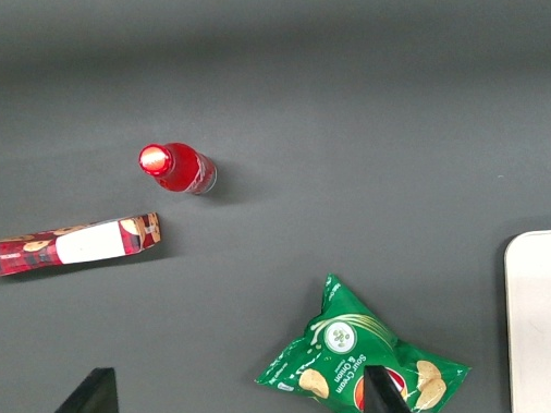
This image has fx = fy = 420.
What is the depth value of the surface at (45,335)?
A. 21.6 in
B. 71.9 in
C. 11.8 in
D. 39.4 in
A

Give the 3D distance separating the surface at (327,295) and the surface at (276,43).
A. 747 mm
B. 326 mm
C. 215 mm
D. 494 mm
B

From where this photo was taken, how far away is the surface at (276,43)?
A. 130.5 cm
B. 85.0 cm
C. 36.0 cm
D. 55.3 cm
D

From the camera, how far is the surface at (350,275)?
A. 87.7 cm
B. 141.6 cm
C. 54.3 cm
C

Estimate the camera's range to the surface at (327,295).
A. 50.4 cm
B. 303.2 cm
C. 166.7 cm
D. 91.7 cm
A

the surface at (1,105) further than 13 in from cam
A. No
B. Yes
B

